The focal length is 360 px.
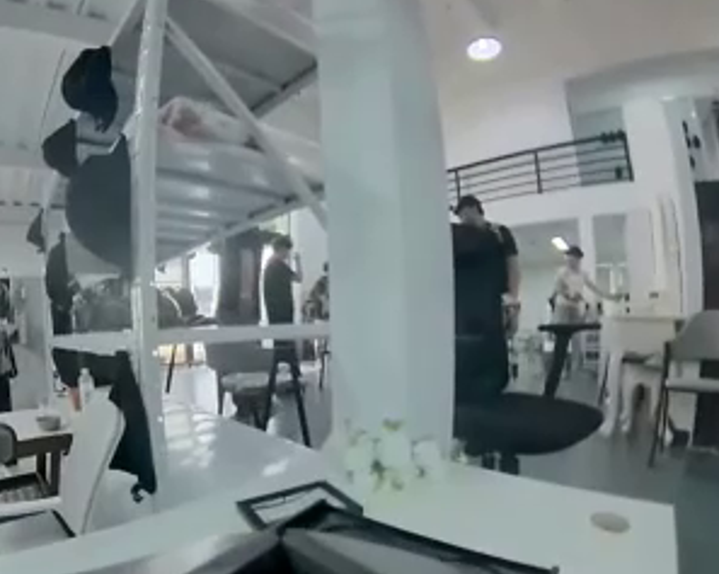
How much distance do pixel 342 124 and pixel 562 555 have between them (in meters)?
0.92

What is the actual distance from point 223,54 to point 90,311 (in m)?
1.18

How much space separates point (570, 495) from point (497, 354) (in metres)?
0.92

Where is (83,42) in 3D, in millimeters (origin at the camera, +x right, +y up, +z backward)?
(-1416, 1427, -1518)

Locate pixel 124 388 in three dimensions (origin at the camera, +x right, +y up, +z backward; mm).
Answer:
(-411, -170, -539)

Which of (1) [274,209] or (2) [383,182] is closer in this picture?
(2) [383,182]

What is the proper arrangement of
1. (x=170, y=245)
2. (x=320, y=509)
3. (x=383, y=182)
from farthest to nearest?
(x=170, y=245) > (x=383, y=182) > (x=320, y=509)

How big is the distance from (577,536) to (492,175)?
6563mm

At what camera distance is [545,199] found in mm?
5791

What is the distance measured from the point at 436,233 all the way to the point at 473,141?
6.21 meters

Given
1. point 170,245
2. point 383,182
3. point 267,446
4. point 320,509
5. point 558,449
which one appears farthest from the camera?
point 170,245

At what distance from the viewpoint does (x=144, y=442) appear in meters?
0.52

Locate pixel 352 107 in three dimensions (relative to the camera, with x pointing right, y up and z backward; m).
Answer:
(-0.008, 0.426, -0.851)

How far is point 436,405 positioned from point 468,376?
52.5cm

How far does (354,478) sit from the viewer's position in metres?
0.54

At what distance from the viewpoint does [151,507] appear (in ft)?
1.72

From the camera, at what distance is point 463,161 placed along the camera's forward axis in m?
6.44

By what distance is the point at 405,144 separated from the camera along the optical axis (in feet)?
2.67

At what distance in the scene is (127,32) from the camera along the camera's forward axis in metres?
0.77

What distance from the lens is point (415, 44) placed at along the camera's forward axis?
92.4 cm

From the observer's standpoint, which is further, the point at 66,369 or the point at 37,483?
the point at 66,369

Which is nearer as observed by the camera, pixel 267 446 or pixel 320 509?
pixel 320 509

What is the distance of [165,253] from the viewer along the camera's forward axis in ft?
5.50
